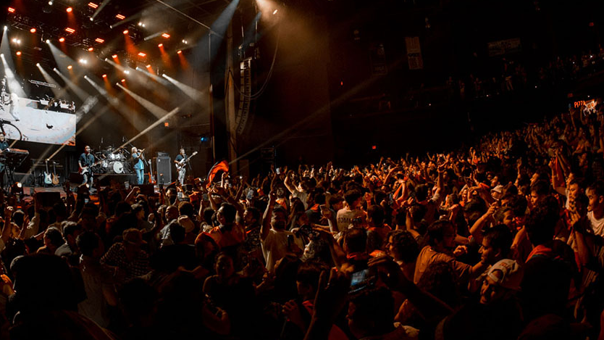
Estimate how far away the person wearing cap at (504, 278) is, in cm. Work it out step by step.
Endpoints: (501, 259), (501, 299)
Physical size: about 22.3 cm
Size in pixels = 299 - 259 = 40 px
Focal length: about 430 px
Depth = focal length * physical size / size in pixels = 430 * 22.3 / 40 = 239.7 cm
